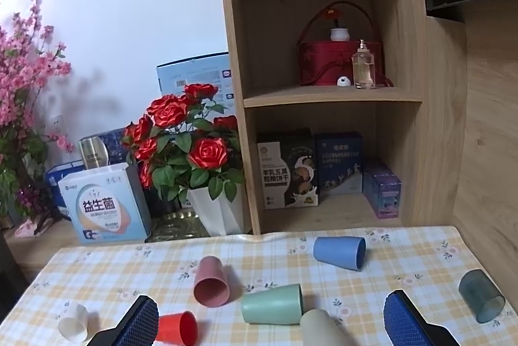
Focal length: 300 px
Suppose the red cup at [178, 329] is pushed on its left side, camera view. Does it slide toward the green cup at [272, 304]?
yes

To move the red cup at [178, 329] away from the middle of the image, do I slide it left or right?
left

